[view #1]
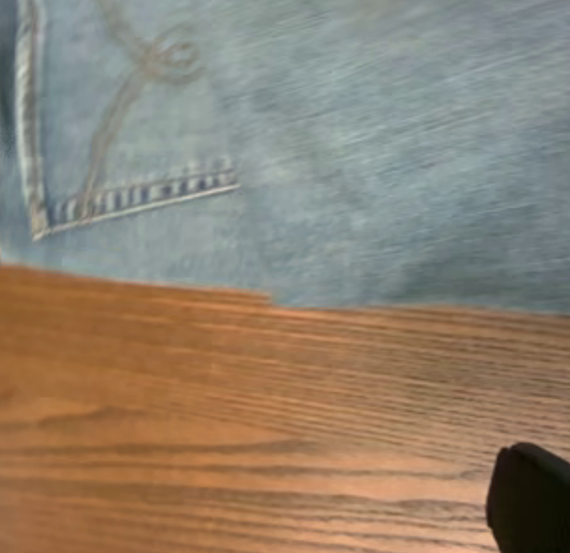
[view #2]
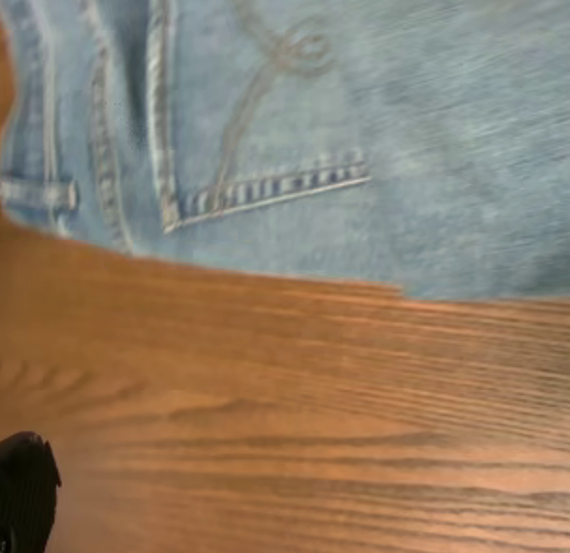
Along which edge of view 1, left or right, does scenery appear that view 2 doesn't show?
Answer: right
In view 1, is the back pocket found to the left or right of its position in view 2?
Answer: left
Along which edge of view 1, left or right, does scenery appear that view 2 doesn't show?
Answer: right
